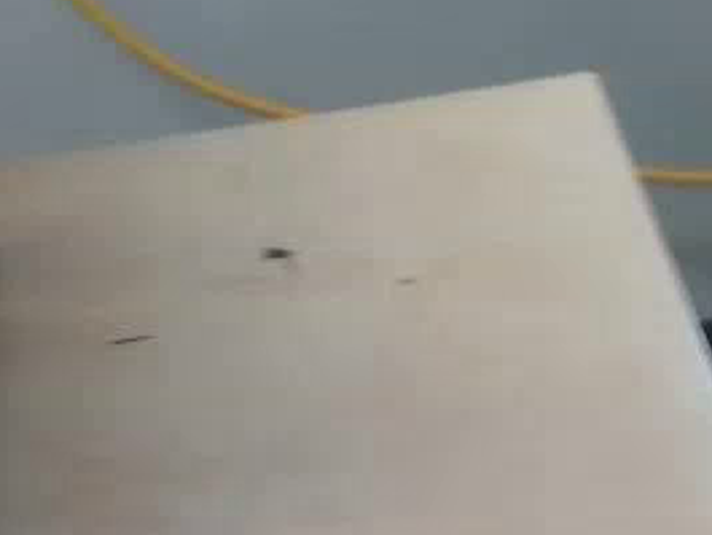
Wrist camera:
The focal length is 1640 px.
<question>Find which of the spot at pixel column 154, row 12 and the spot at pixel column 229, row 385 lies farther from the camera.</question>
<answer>the spot at pixel column 154, row 12</answer>
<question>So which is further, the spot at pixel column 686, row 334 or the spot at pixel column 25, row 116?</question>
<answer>the spot at pixel column 25, row 116</answer>
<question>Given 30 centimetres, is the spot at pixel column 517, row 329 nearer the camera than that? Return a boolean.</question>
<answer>false</answer>
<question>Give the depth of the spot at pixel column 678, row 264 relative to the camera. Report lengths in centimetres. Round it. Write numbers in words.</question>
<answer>one hundred forty-nine centimetres</answer>
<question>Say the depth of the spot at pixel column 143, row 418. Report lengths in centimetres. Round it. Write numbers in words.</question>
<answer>sixty-three centimetres</answer>
